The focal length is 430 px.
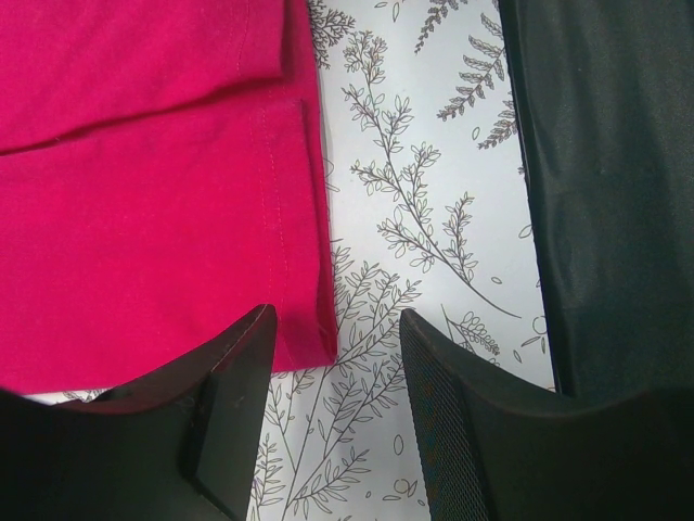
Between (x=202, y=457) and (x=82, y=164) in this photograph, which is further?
(x=82, y=164)

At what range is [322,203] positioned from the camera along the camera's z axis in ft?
0.563

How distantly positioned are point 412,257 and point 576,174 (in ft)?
0.228

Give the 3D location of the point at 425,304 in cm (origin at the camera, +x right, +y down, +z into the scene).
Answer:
(3.4, 1.6, 16.7)

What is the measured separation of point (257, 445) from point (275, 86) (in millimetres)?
133

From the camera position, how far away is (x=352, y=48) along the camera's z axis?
0.173 meters

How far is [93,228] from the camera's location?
184 millimetres

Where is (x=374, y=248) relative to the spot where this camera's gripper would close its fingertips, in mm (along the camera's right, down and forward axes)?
(16, -25, 21)

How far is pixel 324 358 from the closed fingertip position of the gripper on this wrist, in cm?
2.2

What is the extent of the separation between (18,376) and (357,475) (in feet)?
0.515

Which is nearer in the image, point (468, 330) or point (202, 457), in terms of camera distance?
point (202, 457)

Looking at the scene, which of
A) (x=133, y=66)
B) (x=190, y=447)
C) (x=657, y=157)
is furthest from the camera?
(x=133, y=66)

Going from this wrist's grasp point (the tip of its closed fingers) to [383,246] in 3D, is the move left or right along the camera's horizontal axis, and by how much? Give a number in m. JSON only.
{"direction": "right", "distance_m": 0.019}

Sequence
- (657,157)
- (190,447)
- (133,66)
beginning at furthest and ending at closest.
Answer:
(133,66)
(657,157)
(190,447)

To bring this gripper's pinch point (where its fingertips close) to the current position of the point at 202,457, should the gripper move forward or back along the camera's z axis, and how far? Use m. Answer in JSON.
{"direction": "back", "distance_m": 0.075}

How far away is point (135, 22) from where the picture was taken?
0.181 metres

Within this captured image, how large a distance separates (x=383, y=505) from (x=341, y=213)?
0.118 meters

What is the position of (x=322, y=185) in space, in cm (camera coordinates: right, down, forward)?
(-0.6, -3.2, 17.1)

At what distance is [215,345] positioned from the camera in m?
0.104

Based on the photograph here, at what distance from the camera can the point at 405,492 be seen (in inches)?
6.59

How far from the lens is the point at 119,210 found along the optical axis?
0.596ft

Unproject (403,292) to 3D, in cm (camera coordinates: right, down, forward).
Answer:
(2.6, 1.1, 16.9)

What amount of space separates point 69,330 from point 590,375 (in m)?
0.216

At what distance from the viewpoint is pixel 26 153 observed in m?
0.186

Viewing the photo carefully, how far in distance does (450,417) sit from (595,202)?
12.2 cm

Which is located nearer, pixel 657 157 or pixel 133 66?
pixel 657 157

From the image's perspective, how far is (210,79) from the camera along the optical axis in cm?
17.3
